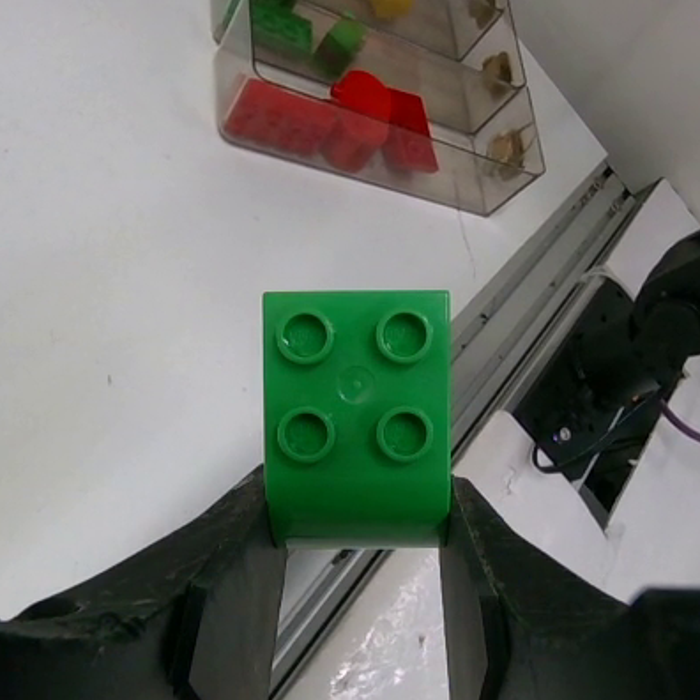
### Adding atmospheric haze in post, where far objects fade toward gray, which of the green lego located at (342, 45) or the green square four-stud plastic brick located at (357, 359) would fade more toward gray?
the green lego

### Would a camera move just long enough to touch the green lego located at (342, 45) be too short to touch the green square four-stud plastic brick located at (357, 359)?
no

